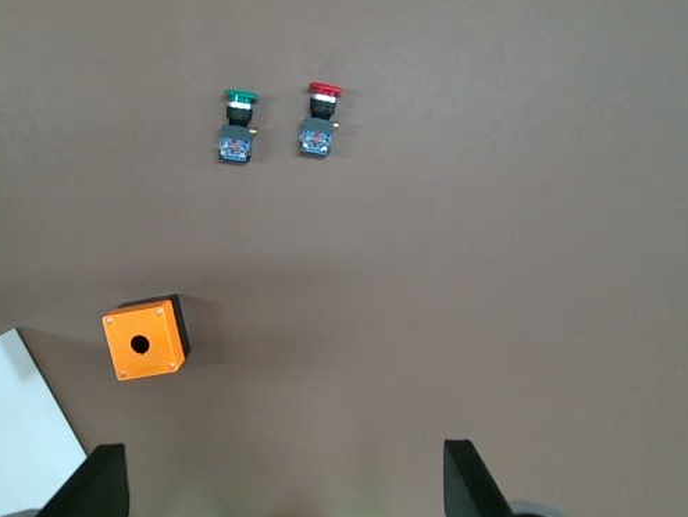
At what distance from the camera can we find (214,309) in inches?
25.86

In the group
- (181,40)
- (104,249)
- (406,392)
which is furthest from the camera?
(406,392)

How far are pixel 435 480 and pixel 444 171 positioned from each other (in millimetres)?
396

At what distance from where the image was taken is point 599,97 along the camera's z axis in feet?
2.046

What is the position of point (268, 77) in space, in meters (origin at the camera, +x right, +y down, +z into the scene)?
(-0.086, -0.208, 0.611)

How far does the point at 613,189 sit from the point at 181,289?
20.88 inches

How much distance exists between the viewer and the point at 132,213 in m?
0.634

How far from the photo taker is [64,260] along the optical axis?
25.26 inches

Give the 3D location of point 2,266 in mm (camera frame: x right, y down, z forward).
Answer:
(-421, 9, 641)

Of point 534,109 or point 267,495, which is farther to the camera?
point 267,495

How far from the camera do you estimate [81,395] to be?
26.45 inches

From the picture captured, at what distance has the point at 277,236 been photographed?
2.110 feet

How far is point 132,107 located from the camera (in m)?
0.613

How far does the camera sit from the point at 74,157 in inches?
24.44

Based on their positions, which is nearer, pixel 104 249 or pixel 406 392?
pixel 104 249

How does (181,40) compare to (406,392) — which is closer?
(181,40)

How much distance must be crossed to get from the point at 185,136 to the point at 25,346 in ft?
1.099

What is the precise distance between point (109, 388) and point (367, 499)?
364mm

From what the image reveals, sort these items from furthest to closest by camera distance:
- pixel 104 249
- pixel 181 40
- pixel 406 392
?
pixel 406 392 > pixel 104 249 > pixel 181 40

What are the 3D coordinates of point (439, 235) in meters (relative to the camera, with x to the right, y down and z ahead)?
(0.114, -0.027, 0.647)

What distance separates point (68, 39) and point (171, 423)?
48.0 centimetres

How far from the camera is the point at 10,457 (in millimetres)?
551

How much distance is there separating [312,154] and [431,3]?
214 millimetres
